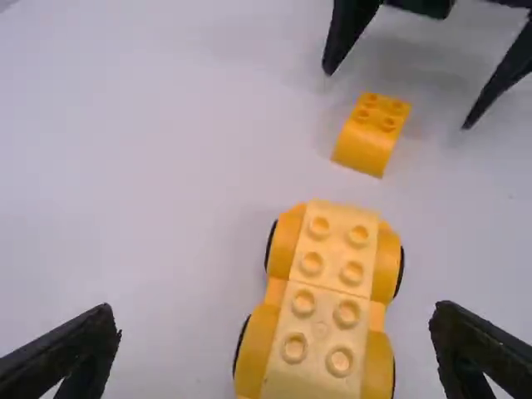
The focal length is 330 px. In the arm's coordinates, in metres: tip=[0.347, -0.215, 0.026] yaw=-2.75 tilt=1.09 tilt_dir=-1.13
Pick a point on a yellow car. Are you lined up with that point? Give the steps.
Yellow car: at (324, 307)
Spot straight below the gripper: (281, 340)
Gap right in the picture ≈ 0.017 m
Gap up in the picture ≈ 0.012 m
Picture right, in the arm's axes = (cos(yaw), sin(yaw)) = (cos(-2.75), sin(-2.75)) = (-0.924, -0.382)
Picture up, in the arm's axes = (-sin(yaw), cos(yaw)) = (0.382, -0.924)
Move = gap right × picture right + gap up × picture up = 0.017 × (-0.924, -0.382) + 0.012 × (0.382, -0.924) = (-0.011, -0.018) m
Target = tip + move = (0.347, -0.215) + (-0.011, -0.018) = (0.336, -0.233) m
Length of the move = √((-0.011)² + (-0.018)²) = 0.021 m
Lined up (within 0.02 m)? 0.021 ≥ 0.02, so no
